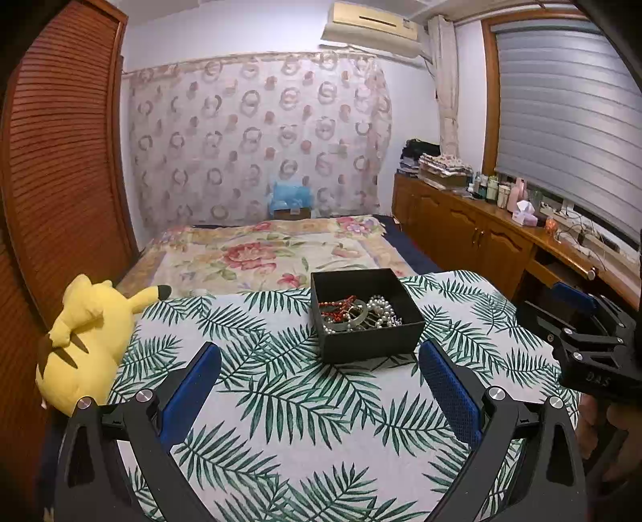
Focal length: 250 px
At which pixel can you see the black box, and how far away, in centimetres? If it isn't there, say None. (367, 341), 27.9 cm
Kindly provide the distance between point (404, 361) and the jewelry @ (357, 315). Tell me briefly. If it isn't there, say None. The estimated distance from the jewelry @ (357, 315) to point (404, 361) is 9.2 cm.
